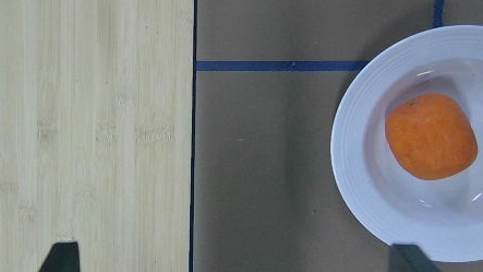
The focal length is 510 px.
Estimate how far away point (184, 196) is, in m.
0.51
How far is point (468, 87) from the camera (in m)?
0.48
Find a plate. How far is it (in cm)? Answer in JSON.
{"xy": [461, 217], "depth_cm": 50.4}
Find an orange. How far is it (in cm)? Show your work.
Pixel: (430, 136)
Opposite edges: (412, 100), (450, 175)
Span in pixels = sqrt((450 - 412)**2 + (175 - 100)**2) = 84 px
Actual span ~ 7.5 cm
Distance = focal length * actual span / span in pixels = 510 * 7.5 / 84 = 45.5 cm
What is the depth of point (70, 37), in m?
0.49
